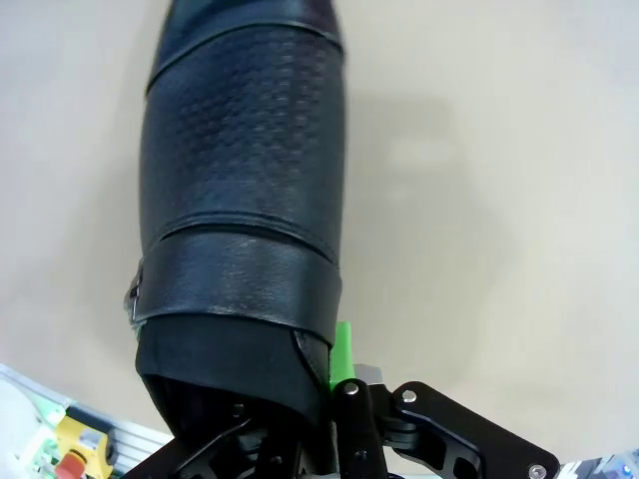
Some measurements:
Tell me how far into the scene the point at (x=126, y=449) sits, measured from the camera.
413 mm

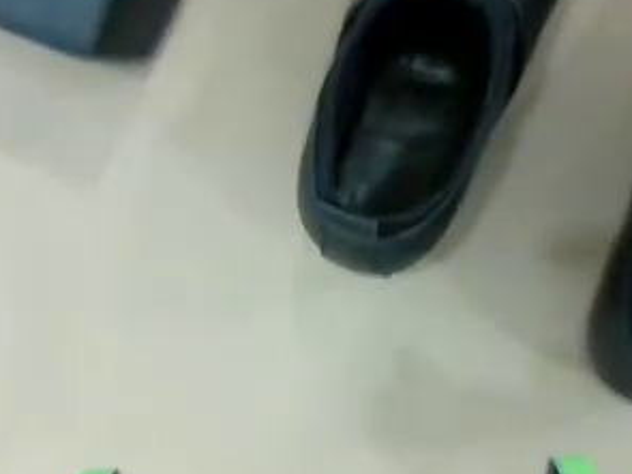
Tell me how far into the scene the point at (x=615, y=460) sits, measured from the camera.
353 mm

